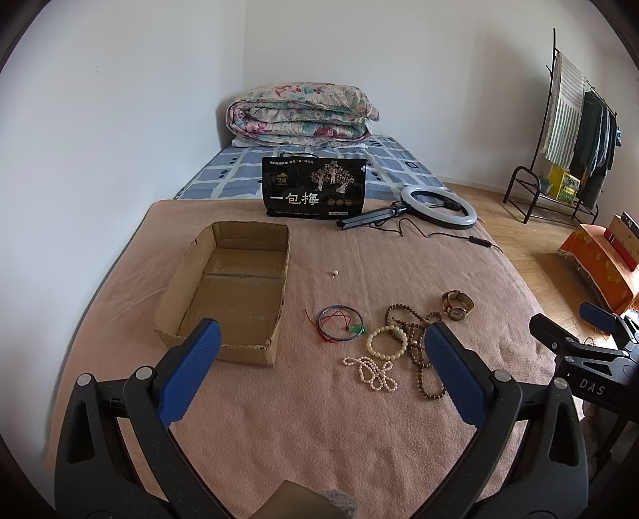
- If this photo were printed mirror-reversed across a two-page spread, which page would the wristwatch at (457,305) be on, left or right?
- left
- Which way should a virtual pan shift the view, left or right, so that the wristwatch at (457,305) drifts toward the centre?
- right
